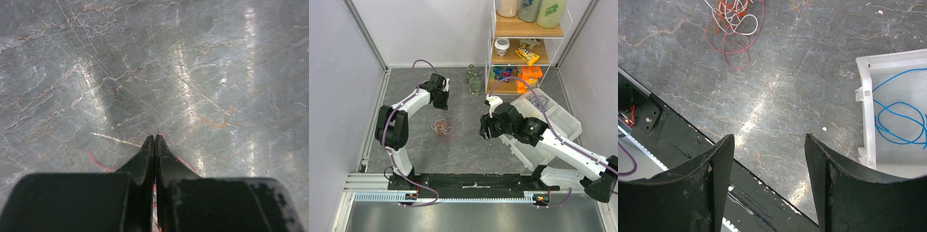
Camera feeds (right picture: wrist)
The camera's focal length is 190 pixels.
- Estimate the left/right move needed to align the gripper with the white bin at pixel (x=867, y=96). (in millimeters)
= 123 to the right
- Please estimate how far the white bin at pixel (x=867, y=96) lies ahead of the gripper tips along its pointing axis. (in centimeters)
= 8.5
